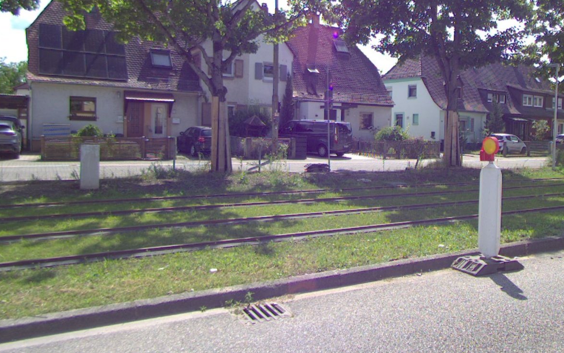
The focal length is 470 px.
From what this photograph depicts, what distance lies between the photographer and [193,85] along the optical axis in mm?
27906

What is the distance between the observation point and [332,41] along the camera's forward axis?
35.5 m

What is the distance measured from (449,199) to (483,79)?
37742 mm

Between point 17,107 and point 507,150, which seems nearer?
point 17,107

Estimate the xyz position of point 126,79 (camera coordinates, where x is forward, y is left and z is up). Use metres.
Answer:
(26.51, 8.48, 5.15)

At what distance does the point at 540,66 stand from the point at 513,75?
22.4 m

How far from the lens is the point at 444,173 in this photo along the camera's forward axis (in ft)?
54.9

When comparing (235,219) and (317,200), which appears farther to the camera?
(317,200)

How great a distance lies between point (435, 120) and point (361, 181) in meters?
26.3

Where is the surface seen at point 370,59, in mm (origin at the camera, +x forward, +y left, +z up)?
(36422, -7077, 8894)

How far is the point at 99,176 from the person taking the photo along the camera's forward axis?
1285 centimetres

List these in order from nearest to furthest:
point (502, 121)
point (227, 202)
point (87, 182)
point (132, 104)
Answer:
point (227, 202)
point (87, 182)
point (132, 104)
point (502, 121)

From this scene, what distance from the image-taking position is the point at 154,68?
27.9 metres

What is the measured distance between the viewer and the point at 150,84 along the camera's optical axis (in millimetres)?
26723

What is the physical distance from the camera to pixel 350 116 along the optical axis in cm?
3328

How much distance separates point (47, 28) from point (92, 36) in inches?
86.4

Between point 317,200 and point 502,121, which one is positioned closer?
point 317,200

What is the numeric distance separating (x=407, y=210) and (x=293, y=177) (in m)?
5.35

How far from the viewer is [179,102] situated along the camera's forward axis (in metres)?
27.9

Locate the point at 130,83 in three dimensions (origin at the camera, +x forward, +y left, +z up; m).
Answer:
(26.28, 8.20, 4.92)

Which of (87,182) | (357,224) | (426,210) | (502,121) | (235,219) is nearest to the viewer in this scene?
(357,224)

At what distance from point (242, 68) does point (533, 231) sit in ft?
80.7

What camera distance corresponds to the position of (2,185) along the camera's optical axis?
11273 mm
